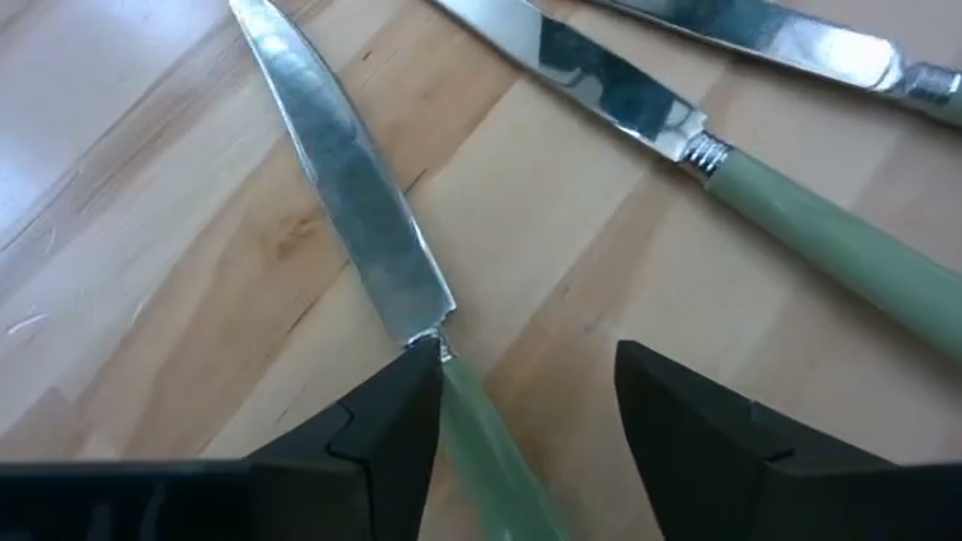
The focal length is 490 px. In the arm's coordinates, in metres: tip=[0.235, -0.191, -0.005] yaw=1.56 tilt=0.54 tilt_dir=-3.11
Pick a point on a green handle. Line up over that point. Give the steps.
Green handle: at (484, 442)
Spot straight below the gripper: (528, 360)
Offset right in the image ~ -0.010 m
Offset up in the image ~ -0.019 m
Image right, in the arm's axes = (cos(yaw), sin(yaw)) = (cos(1.56), sin(1.56)) = (0.011, 1.000)
Image up, in the arm's axes = (-sin(yaw), cos(yaw)) = (-1.000, 0.011)
Move = offset right * image right + offset up * image up = -0.010 * (0.011, 1.000) + (-0.019) * (-1.000, 0.011) = (0.019, -0.010) m
New position = tip + move = (0.235, -0.191) + (0.019, -0.010) = (0.254, -0.201) m
Length of the move = sqrt(0.019**2 + (-0.010)**2) = 0.021 m
Lined up before moving (within 0.02 m)? 0.021 >= 0.02, so no
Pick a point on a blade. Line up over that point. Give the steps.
Blade: at (353, 197)
Spot straight below the gripper: (528, 360)
Offset right in the image ~ -0.043 m
Offset up in the image ~ 0.041 m
Image right, in the arm's axes = (cos(yaw), sin(yaw)) = (cos(1.56), sin(1.56)) = (0.011, 1.000)
Image up, in the arm's axes = (-sin(yaw), cos(yaw)) = (-1.000, 0.011)
Move = offset right * image right + offset up * image up = -0.043 * (0.011, 1.000) + 0.041 * (-1.000, 0.011) = (-0.041, -0.043) m
New position = tip + move = (0.235, -0.191) + (-0.041, -0.043) = (0.194, -0.234) m
Length of the move = sqrt((-0.041)**2 + (-0.043)**2) = 0.059 m
Lined up before moving (within 0.02 m)? 0.059 >= 0.02, so no
